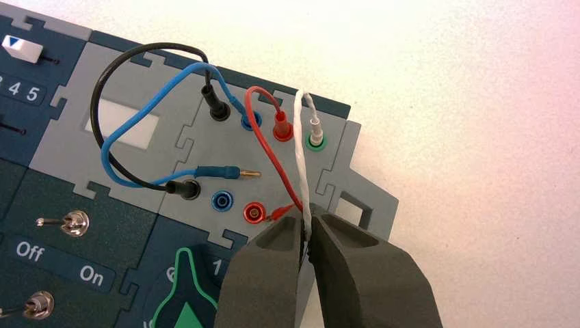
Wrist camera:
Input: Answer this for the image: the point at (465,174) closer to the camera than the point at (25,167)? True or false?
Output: False
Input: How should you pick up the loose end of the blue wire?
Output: Grip its plug body, not the wire.
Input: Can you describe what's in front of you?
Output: I see a dark blue and grey panel with switches, coloured sockets and some wires with plugs on their ends. The panel lies on a pale, plain surface. My gripper reaches in from the bottom of the view.
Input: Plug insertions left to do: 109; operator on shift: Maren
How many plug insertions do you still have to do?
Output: I still have 109 plug insertions to do.
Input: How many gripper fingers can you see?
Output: I can see two gripper fingers.
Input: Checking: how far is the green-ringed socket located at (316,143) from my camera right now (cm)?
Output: ~18.6 cm
